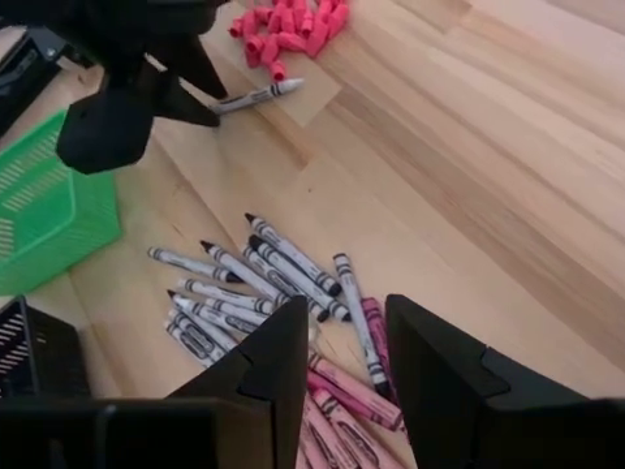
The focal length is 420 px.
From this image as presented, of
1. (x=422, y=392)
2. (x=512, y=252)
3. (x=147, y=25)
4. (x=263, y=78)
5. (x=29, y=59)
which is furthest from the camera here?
(x=29, y=59)

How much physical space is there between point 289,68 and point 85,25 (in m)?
0.148

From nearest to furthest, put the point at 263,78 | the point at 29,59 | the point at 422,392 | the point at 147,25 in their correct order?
the point at 422,392 → the point at 147,25 → the point at 263,78 → the point at 29,59

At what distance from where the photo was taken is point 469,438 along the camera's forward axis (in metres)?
0.063

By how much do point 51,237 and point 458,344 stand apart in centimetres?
31.7

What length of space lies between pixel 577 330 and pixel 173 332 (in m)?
0.246

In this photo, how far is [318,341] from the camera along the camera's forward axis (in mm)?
258

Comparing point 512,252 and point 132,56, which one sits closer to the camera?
point 512,252

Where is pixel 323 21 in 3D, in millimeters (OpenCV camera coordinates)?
(8, -163, 322)

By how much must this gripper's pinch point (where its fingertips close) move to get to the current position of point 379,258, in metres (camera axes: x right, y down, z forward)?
(0.031, -0.005, 0.151)

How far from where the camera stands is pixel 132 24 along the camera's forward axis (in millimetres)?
246

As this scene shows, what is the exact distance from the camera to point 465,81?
0.272m

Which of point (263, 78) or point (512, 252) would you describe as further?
point (263, 78)

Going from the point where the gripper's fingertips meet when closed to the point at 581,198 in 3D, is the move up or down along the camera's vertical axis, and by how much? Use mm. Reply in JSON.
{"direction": "up", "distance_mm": 39}

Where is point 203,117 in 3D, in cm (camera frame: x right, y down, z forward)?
(-8.3, -8.9, 32.3)

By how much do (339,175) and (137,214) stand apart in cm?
18.0

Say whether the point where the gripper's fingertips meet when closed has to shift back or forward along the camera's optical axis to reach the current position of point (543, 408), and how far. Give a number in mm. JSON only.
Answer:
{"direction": "back", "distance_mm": 62}

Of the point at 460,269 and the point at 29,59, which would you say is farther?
the point at 29,59

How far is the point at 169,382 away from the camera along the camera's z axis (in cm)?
29.3

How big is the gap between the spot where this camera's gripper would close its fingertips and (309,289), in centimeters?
15.6

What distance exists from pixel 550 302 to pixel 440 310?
0.180 ft

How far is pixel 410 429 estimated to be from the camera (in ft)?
0.286

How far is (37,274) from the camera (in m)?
0.350

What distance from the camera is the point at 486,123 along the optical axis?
0.847ft

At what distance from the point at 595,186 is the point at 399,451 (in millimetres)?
175

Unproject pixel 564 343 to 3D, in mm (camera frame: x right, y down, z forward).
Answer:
(126, 54, 209)

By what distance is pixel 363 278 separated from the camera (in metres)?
0.260
